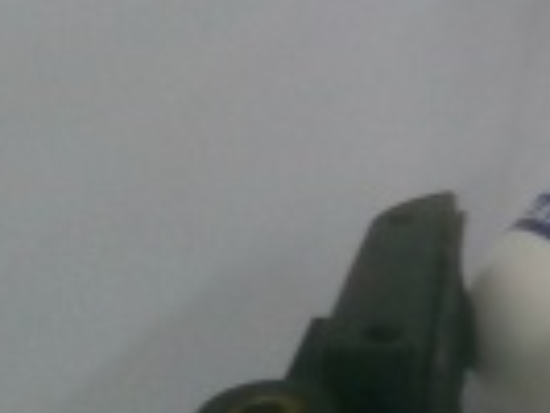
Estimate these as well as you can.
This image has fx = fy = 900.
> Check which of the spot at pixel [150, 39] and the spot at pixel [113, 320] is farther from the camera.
The spot at pixel [150, 39].
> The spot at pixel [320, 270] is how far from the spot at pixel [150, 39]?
1.9 in.
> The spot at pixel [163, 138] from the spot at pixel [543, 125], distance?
2.2 in.
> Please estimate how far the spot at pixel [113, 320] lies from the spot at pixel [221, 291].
0.5 in.
